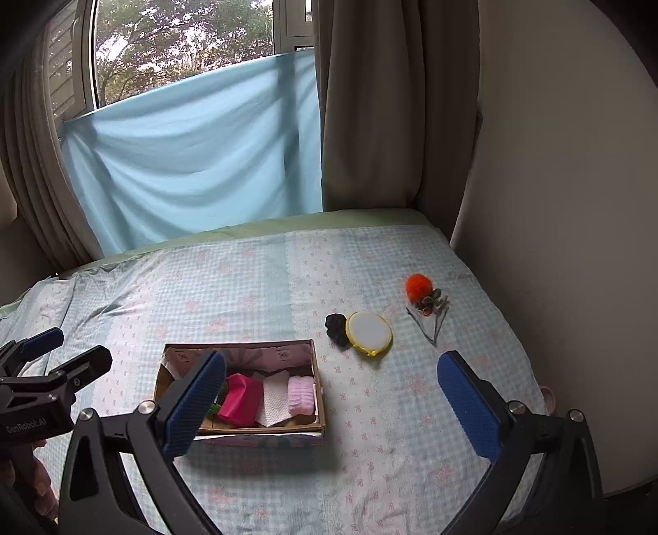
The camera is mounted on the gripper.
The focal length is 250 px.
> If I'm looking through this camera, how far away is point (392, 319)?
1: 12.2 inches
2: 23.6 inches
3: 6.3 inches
2
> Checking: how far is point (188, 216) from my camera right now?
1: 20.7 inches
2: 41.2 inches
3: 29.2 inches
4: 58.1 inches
2
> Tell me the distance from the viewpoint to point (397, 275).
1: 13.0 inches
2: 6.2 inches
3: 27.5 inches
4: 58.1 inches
3
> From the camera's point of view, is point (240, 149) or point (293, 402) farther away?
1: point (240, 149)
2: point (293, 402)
1
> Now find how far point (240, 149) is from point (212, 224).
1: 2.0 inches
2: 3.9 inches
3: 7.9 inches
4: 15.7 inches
4
